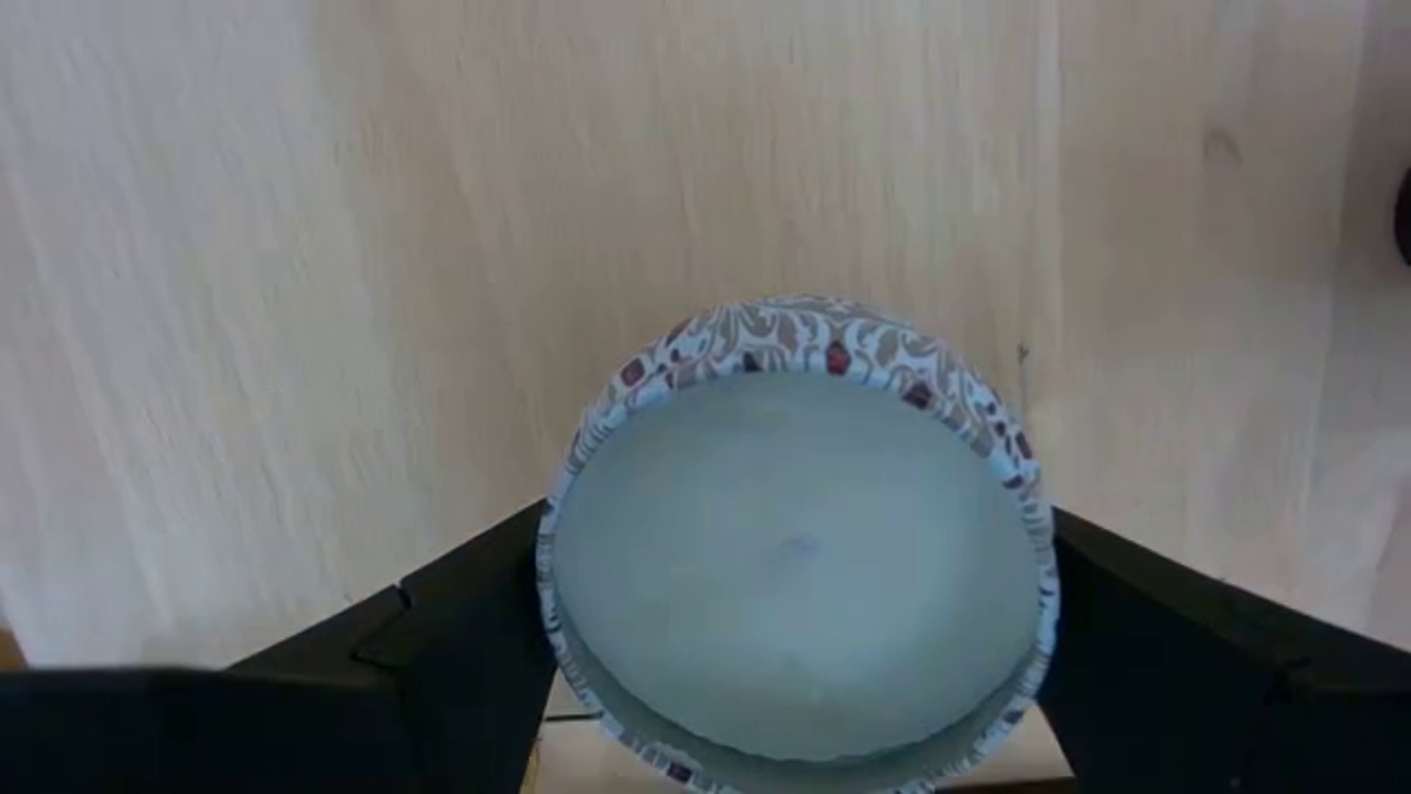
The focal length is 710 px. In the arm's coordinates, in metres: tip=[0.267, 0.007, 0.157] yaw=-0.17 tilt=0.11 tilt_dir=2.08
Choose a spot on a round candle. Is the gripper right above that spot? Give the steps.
Round candle: at (801, 570)
Spot straight below the gripper: (777, 522)
Error right in the picture ≈ 0.003 m
Error up in the picture ≈ 0.001 m
Picture right, in the arm's axes = (cos(yaw), sin(yaw)) = (cos(-0.17), sin(-0.17)) = (0.986, -0.169)
Picture up, in the arm's axes = (-sin(yaw), cos(yaw)) = (0.169, 0.986)
Move = error right × picture right + error up × picture up = 0.003 × (0.986, -0.169) + 0.001 × (0.169, 0.986) = (0.003, 0.000) m
Goal = tip + move = (0.267, 0.007) + (0.003, 0.000) = (0.270, 0.007) m
Distance to move = √(0.003² + 0.000²) = 0.003 m
Lined up (within 0.02 m)? 0.003 < 0.02, so yes
